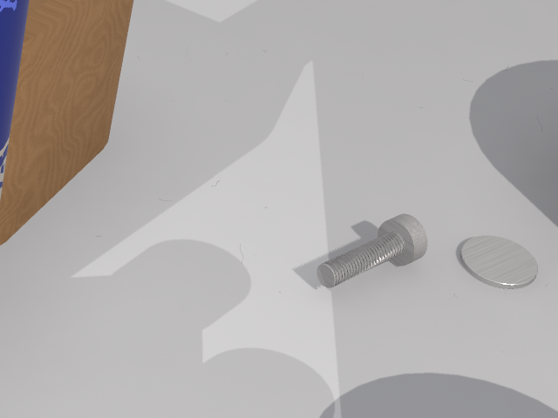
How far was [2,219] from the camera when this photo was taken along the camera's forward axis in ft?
1.85

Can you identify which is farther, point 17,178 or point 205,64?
point 205,64

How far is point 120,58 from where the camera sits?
603 mm

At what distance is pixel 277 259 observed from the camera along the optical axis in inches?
23.31

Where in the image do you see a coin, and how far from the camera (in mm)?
(499, 262), 611 mm

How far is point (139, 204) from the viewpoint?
60.1 centimetres

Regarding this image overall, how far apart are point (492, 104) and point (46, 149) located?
0.19 meters

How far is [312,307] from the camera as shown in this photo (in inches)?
22.68

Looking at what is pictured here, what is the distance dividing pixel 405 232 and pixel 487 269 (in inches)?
1.26

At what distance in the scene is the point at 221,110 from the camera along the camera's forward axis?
2.147 ft

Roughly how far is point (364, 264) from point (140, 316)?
0.07 m

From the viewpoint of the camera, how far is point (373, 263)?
1.928 ft

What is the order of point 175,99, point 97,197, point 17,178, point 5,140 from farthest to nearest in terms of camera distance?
point 175,99, point 97,197, point 17,178, point 5,140

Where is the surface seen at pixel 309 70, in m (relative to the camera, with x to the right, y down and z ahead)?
(0.011, -0.050, 0.687)

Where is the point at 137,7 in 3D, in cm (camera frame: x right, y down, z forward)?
(-5.2, -7.4, 69.9)

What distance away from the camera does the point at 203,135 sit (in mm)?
640

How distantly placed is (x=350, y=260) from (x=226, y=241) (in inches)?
1.61

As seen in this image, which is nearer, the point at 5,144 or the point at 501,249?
the point at 5,144
